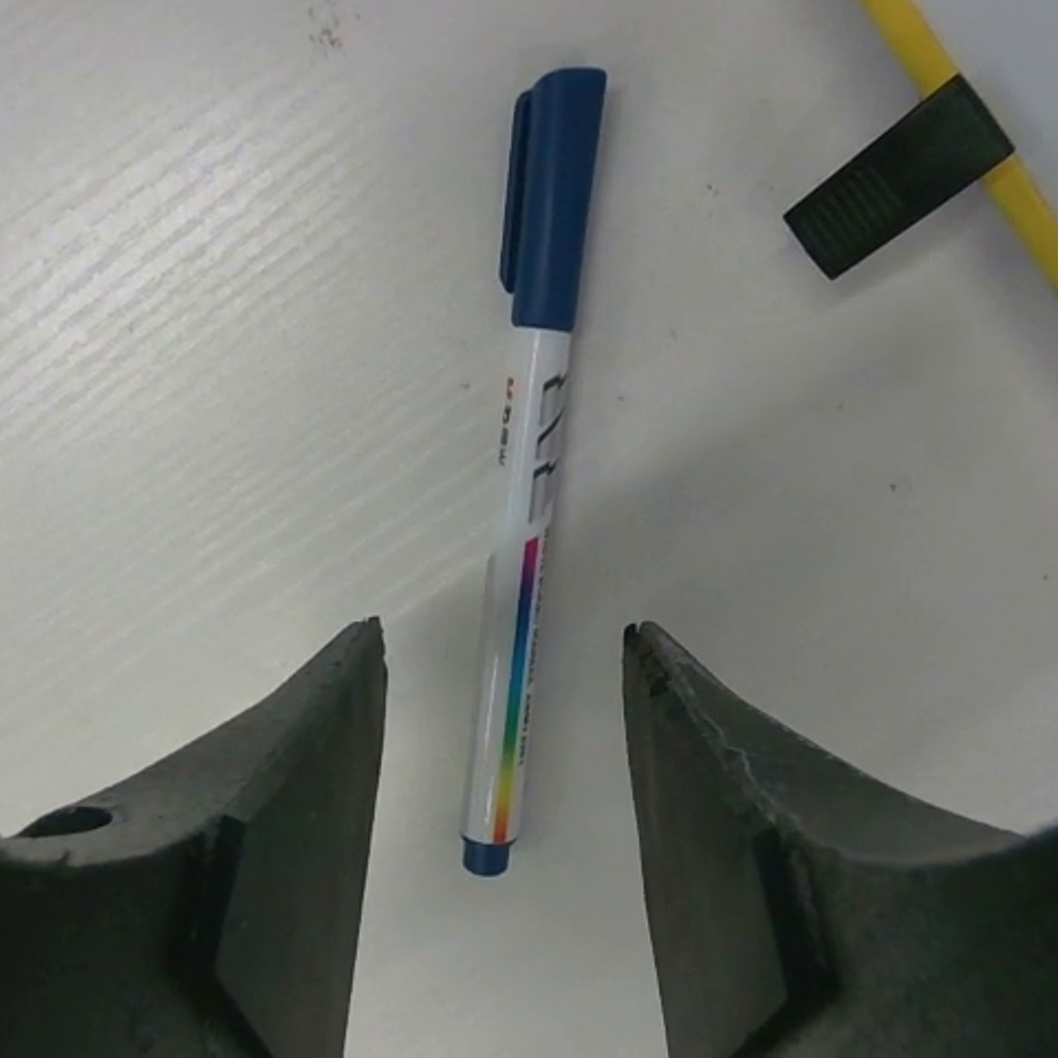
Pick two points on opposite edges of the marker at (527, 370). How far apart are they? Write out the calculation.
Real size: about 14.1 cm
Edges: (469, 872), (563, 68)
Size in the image = sqrt((563 - 469)^2 + (872 - 68)^2) = 809 px
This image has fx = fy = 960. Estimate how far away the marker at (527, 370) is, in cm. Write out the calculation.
Depth = focal length * real size / size in the image = 960 * 14.1 / 809 = 16.7 cm
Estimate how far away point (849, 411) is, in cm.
17.2
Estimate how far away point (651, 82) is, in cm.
16.0
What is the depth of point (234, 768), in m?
0.087
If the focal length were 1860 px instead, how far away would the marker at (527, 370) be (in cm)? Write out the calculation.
Depth = focal length * real size / size in the image = 1860 * 14.1 / 809 = 32.4 cm
